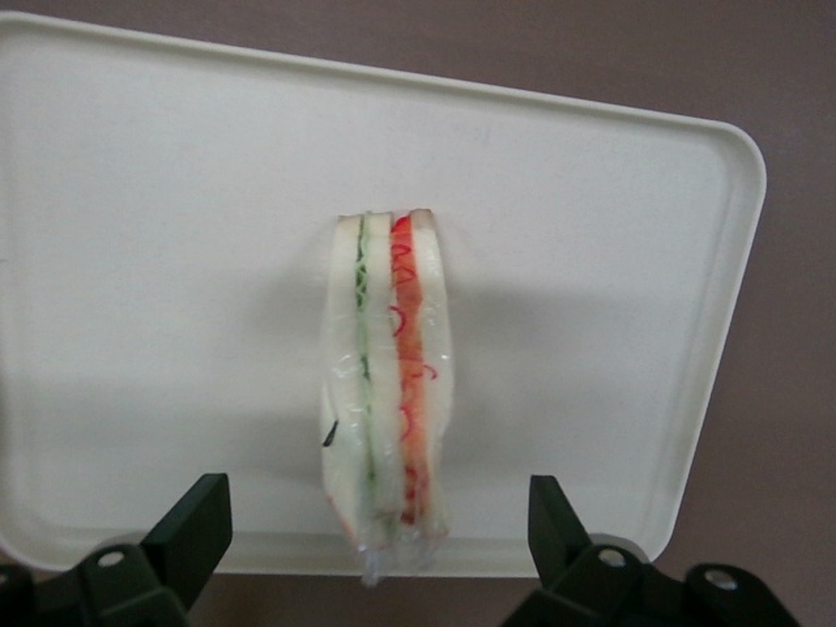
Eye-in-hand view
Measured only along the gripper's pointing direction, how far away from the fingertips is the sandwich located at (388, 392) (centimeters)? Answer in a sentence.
The approach-axis offset between the TCP and the sandwich located at (388, 392) is 3.9 centimeters.
